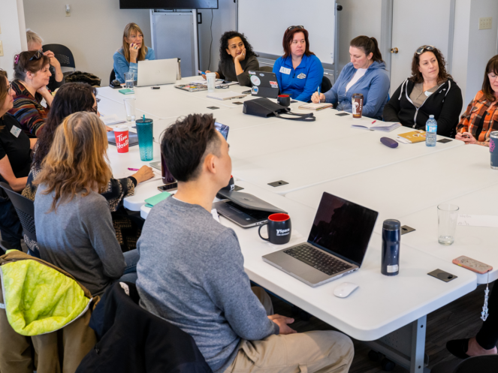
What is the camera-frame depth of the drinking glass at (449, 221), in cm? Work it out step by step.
Edge pixels: (448, 203), (448, 245)
Physical size across the view ≈ 14.6 cm
Size in pixels = 245 − 203 = 42 px
Focal length ≈ 600 px
Distance from the camera = focal length × physical size / size in pixels = 600 × 14.6 / 42 = 208.6 cm
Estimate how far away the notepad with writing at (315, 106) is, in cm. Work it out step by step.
Edge pixels: (298, 107), (332, 106)
Physical size across the view ≈ 26.1 cm
Size in pixels = √((332 − 298)² + (107 − 106)²) = 34 px
Distance from the camera = focal length × physical size / size in pixels = 600 × 26.1 / 34 = 460.6 cm
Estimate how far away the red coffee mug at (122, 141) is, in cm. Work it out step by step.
Edge pixels: (120, 125), (124, 152)
Physical size across the view ≈ 15.0 cm
Size in pixels = √((124 − 120)² + (152 − 125)²) = 27 px
Distance from the camera = focal length × physical size / size in pixels = 600 × 15.0 / 27 = 333.3 cm
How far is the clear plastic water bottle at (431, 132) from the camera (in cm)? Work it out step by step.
Edge pixels: (431, 114), (430, 146)
Physical size across the view ≈ 18.2 cm
Size in pixels = √((431 − 430)² + (146 − 114)²) = 32 px
Distance from the camera = focal length × physical size / size in pixels = 600 × 18.2 / 32 = 341.2 cm
